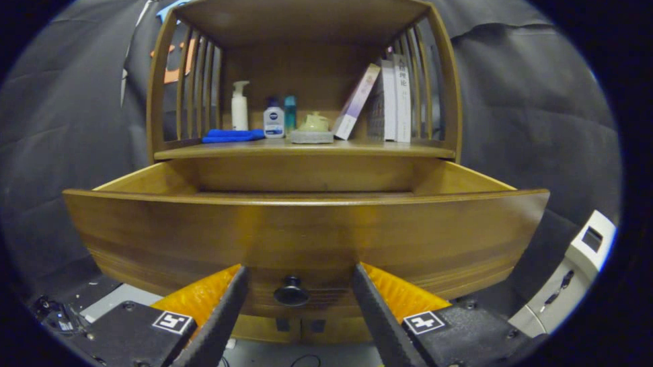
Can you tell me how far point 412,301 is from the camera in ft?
0.30

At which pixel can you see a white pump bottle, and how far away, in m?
(239, 106), 0.533 m

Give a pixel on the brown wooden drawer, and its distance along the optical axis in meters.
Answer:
[305,233], 0.135 meters

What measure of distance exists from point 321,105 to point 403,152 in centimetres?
39.5

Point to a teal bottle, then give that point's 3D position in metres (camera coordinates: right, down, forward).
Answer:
(289, 111), at (-0.102, -0.239, 0.586)

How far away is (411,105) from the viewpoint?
1.568ft

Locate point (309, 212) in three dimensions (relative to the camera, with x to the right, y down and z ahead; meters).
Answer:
(-0.010, 0.020, 0.130)

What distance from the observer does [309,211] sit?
0.13m

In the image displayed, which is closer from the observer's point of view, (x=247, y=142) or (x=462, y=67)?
(x=247, y=142)

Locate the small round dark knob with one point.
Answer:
(291, 291)

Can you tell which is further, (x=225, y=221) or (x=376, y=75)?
(x=376, y=75)

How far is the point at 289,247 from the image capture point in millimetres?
138

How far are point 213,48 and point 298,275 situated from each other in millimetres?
697

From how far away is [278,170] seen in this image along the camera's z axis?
433mm

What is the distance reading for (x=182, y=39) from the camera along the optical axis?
710 millimetres

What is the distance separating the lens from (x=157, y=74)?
0.851 ft

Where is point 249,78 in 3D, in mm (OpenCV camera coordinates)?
(-233, -386, 579)

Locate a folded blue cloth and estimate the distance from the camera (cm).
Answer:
(233, 135), 49.0 cm

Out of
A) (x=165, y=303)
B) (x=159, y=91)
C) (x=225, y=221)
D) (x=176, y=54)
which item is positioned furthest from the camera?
(x=176, y=54)

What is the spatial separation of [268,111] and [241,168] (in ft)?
0.84

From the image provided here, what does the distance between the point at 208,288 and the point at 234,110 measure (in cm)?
56.4

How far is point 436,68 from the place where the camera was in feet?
2.94
